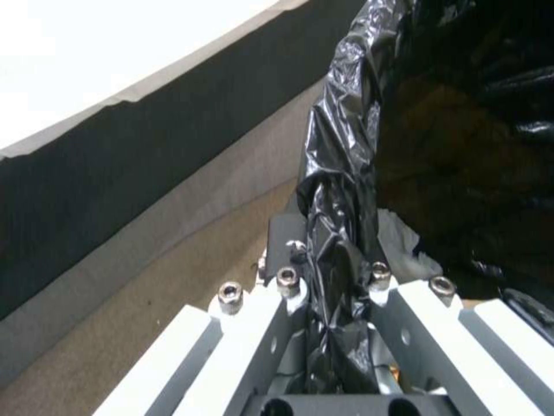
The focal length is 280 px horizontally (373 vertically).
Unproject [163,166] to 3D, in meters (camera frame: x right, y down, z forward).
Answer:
(-0.136, -0.041, 0.343)

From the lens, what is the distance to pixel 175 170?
36.2cm

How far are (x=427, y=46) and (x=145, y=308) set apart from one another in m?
0.500

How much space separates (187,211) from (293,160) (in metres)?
0.235

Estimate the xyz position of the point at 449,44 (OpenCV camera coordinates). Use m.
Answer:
(0.094, -0.069, 0.154)

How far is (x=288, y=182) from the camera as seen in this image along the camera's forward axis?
642 millimetres

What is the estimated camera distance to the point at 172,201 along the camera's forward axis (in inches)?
19.77

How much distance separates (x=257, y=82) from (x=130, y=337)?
36.8 cm

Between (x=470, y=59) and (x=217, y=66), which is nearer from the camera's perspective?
(x=470, y=59)

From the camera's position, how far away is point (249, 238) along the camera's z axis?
1.852 ft

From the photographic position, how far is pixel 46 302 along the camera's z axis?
16.68 inches

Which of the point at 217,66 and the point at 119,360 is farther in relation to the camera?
the point at 119,360

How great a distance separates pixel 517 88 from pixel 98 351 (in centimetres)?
56.6

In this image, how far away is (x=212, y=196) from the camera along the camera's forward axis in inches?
21.74

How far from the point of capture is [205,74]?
1.051 feet

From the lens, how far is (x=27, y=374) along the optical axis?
1.440 ft

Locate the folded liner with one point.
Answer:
(337, 243)
